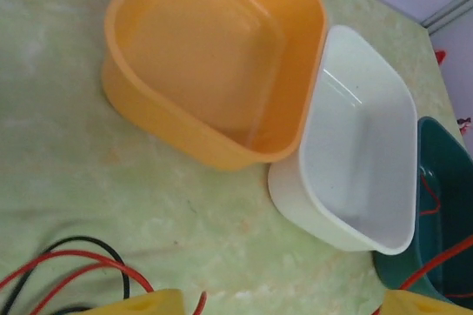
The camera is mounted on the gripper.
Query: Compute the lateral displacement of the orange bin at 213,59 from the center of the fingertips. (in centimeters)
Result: 7.0 cm left.
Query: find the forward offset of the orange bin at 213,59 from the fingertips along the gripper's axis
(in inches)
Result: 11.0 in.
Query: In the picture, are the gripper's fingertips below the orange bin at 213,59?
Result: Yes.
